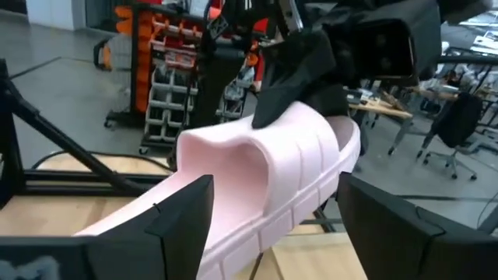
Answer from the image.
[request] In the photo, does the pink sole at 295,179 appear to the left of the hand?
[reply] no
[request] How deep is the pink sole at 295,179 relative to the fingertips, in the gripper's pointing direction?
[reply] 3.6 centimetres
